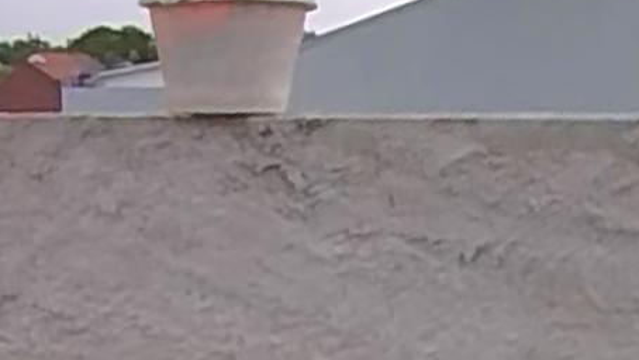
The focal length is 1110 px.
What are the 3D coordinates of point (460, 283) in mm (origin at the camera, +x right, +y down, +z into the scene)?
(180, 132, 1431)

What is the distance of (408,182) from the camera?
1.434 metres

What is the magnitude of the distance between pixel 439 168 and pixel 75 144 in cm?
54.7

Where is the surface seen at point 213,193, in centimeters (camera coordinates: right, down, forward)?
(-15.2, 1.9, 158.1)

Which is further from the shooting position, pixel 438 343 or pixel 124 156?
pixel 124 156

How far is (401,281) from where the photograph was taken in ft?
4.778

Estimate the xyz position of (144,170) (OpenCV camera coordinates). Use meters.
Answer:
(-0.252, -0.013, 1.593)

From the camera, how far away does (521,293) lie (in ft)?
4.612

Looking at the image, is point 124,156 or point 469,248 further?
point 124,156

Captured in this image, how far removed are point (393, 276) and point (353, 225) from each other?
84mm

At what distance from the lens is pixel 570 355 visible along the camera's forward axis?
4.521 ft

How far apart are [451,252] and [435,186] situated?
8.7cm

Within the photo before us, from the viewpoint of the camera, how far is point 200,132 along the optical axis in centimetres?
154.7

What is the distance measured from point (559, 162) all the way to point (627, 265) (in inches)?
5.73

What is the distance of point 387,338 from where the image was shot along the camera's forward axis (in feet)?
4.833

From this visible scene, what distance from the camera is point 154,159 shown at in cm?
158.9

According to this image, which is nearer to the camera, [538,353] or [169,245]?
[538,353]

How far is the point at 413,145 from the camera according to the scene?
140.8 centimetres

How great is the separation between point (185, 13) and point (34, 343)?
24.01 inches

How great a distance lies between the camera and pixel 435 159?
1401 mm

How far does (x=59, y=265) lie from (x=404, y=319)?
0.536m
